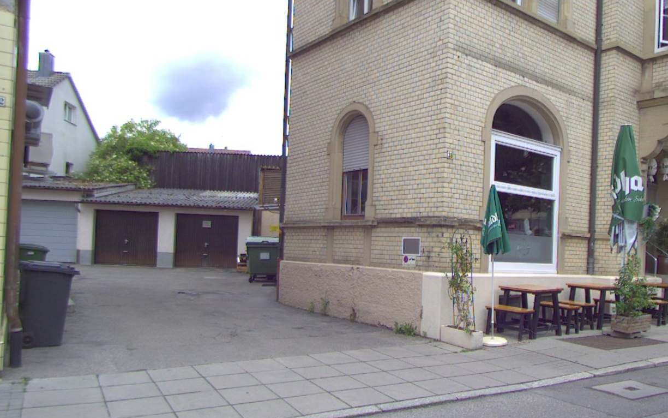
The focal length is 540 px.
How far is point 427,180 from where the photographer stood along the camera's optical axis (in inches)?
345

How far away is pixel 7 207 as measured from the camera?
577 cm

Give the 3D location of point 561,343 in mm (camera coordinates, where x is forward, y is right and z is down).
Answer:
(7637, 3335, 1888)

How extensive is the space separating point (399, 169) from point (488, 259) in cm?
225

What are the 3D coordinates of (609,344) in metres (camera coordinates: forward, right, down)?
(7.51, 3.99, 1.88)

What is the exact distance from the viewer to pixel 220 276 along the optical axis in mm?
18032

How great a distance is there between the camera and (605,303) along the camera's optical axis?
10553mm

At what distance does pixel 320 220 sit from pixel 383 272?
2.17 meters

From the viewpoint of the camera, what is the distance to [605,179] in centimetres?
1086

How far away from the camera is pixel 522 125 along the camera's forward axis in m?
10.9

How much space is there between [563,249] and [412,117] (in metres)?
4.27

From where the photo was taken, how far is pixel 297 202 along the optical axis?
39.2 ft

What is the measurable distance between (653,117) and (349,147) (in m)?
6.54

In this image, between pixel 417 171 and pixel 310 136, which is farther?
pixel 310 136

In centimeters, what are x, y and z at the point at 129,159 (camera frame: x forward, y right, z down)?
(2794, -1035, -241)

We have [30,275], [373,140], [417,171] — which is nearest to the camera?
[30,275]

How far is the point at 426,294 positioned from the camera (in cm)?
841

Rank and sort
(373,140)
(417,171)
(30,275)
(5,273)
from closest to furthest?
(5,273), (30,275), (417,171), (373,140)

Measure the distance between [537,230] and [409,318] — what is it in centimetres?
370

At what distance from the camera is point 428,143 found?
8794 millimetres

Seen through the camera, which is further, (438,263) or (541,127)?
(541,127)

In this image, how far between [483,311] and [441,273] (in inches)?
47.8
